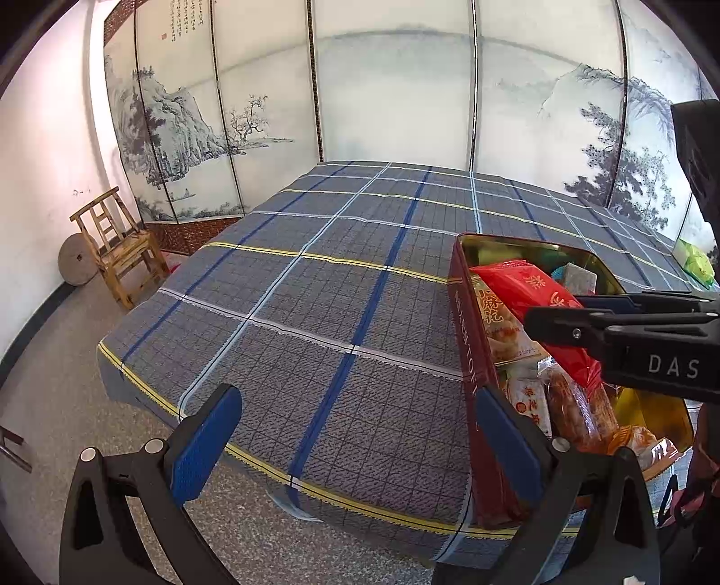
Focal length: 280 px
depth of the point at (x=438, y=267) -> 28.5 centimetres
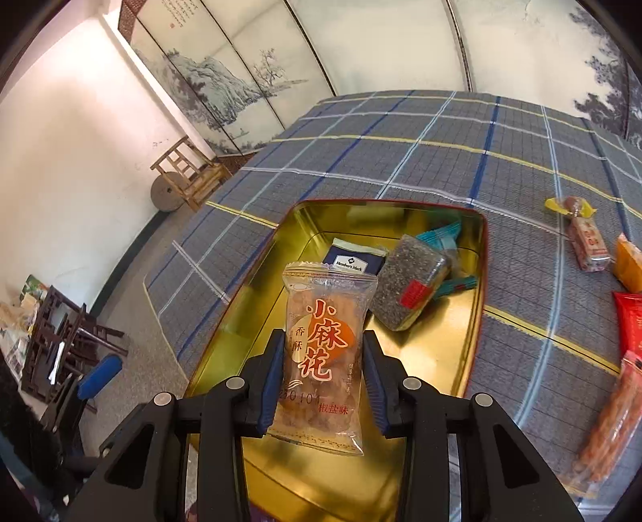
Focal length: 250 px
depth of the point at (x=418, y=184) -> 25.5 centimetres
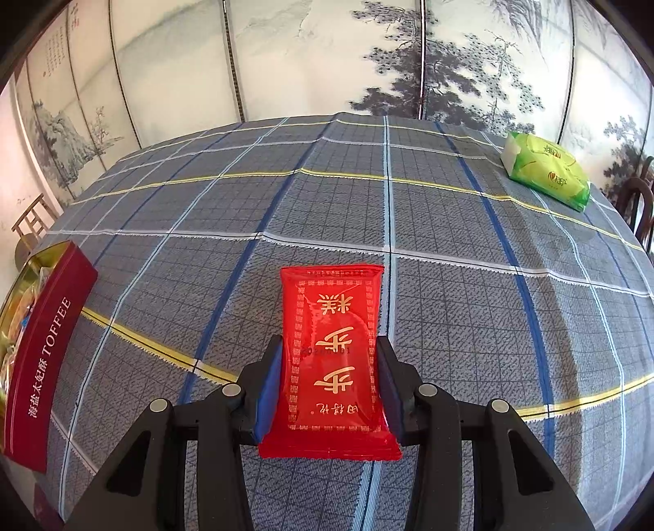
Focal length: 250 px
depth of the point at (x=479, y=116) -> 47.2 centimetres
